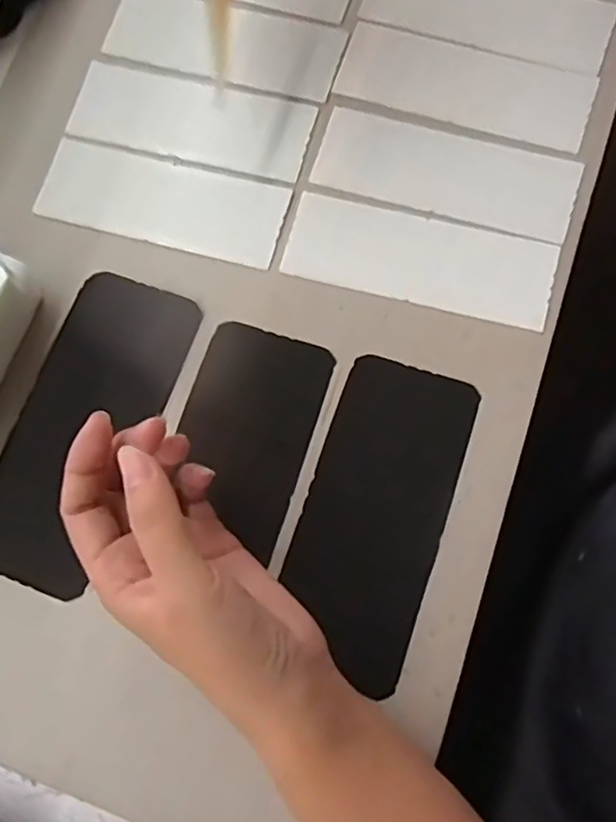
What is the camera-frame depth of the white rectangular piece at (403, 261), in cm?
34.6
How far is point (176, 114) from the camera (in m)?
0.374
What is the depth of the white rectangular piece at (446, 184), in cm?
35.7
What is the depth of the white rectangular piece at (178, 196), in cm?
36.6
